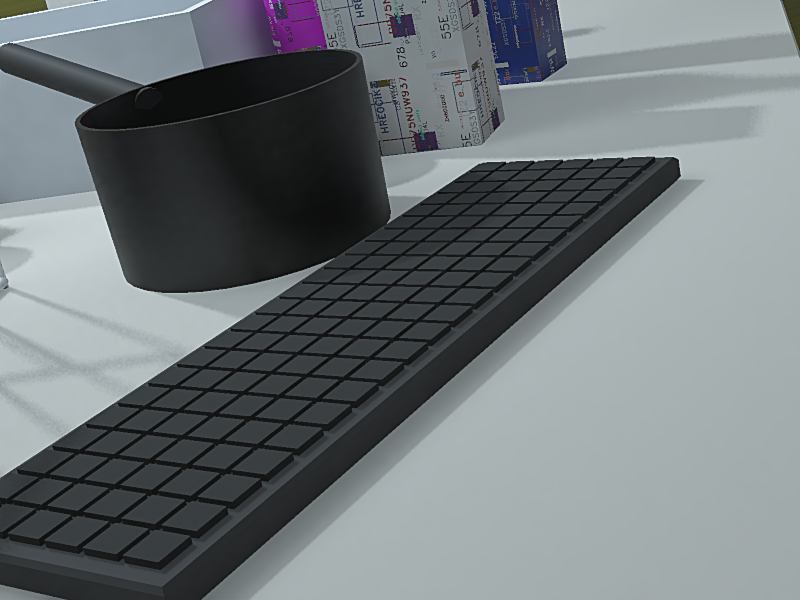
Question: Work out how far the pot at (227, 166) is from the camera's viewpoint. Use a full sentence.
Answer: In this image, the depth of the pot at (227, 166) is roughly 27.6 inches.

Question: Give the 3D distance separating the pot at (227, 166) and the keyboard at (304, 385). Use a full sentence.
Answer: The Euclidean distance from the pot at (227, 166) to the keyboard at (304, 385) measures 8.0 inches.

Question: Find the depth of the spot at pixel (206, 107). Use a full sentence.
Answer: The spot at pixel (206, 107) appears at a camera distance of 33.6 inches.

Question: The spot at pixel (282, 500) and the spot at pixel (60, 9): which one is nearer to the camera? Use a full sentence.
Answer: The spot at pixel (282, 500) and the spot at pixel (60, 9) differ in depth, and the closer of them is the spot at pixel (282, 500).

